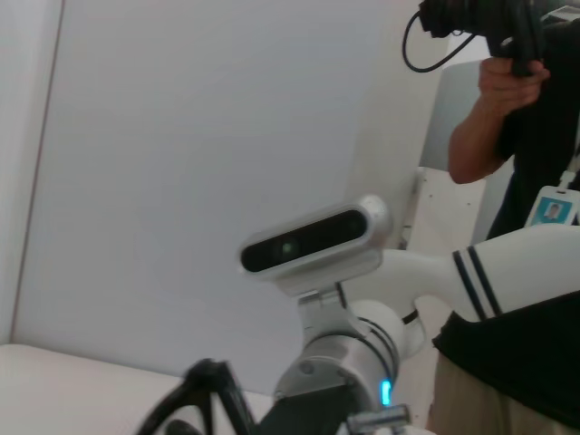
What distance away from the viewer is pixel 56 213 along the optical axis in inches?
27.47

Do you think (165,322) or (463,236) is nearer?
(165,322)

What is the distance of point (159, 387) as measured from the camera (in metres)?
0.68

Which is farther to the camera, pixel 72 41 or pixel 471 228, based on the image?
pixel 471 228

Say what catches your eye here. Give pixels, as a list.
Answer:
- person [535,135]

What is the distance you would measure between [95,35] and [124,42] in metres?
0.04

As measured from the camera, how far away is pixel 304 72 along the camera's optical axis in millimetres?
666

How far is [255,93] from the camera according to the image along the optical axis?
67.1cm

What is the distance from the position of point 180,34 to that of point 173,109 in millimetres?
88

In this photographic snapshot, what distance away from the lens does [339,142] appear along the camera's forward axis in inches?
26.58

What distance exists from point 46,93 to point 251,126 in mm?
252

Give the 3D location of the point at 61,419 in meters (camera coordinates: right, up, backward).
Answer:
(-0.228, -0.204, -0.571)

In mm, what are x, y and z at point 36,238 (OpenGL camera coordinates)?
(-312, -24, -703)

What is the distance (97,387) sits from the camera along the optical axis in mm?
651

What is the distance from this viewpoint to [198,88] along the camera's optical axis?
2.209 feet

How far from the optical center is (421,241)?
1370mm

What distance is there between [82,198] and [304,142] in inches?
11.25
